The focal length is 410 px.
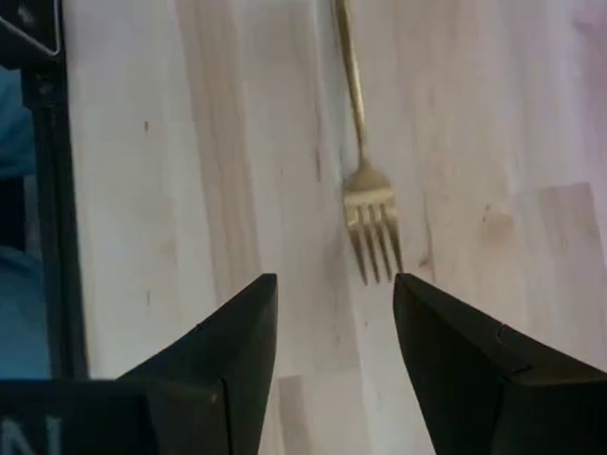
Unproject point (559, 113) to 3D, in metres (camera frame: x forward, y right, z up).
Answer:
(0.216, 0.136, 0.061)

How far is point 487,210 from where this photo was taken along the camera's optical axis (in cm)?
21.3

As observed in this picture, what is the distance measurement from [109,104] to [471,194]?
201mm

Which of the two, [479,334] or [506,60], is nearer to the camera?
[479,334]

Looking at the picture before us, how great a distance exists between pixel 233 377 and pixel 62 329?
0.191 metres

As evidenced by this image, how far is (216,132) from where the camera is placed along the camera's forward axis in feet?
0.725

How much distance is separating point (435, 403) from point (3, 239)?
0.255 meters

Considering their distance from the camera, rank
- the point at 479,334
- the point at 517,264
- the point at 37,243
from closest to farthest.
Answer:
1. the point at 479,334
2. the point at 517,264
3. the point at 37,243

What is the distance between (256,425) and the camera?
80 mm

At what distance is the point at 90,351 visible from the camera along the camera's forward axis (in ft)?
0.703

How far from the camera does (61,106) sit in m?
0.223

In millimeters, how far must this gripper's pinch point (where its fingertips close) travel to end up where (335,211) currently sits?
110

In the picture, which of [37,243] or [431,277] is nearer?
[431,277]

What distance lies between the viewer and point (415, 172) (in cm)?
21.6

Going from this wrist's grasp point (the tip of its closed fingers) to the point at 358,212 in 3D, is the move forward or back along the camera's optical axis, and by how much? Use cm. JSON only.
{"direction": "forward", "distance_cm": 10.5}

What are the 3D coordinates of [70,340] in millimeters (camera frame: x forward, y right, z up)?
(214, -122, -59)

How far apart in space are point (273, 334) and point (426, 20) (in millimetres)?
201

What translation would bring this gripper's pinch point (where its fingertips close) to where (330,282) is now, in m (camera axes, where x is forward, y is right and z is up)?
(0.104, 0.003, -0.011)

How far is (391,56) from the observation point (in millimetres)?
221

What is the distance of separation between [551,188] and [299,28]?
160 millimetres

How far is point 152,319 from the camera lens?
0.704 feet

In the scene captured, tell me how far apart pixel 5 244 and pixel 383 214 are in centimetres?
21.8

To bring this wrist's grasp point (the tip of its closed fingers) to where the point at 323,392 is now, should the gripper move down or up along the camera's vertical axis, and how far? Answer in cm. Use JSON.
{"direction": "down", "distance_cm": 6.6}

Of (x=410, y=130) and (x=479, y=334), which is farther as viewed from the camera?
(x=410, y=130)

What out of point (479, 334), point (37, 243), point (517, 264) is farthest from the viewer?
point (37, 243)

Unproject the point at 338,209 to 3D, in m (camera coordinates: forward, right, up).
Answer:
(0.216, 0.018, 0.010)

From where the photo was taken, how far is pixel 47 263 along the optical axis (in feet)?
0.717
